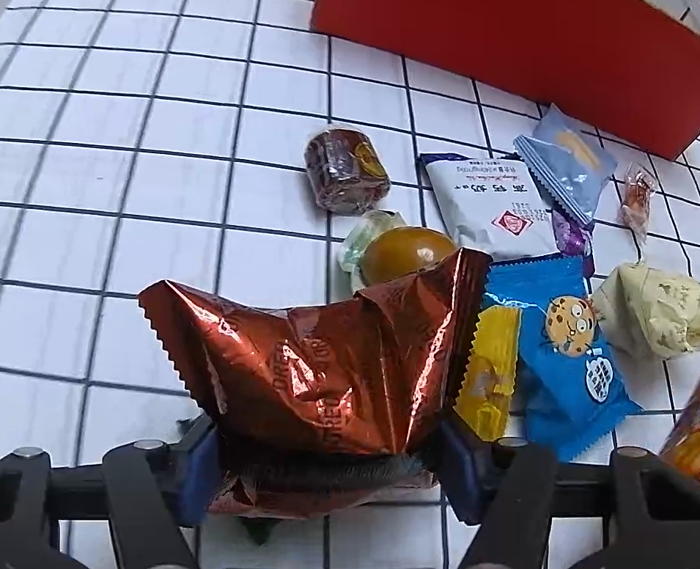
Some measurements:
Input: i need the depth for the white sachet at [490, 209]
Output: 26.1 cm
Input: Could you estimate how far the blue cookie pack at [571, 355] is from the camera?
Output: 21.5 cm
Input: distance camera the crumpled brown foil snack bag at [329, 355]
Output: 12.8 cm
Input: The pale green pack at [666, 311] is less than 10 cm from camera, true? Answer yes or no.
Output: no
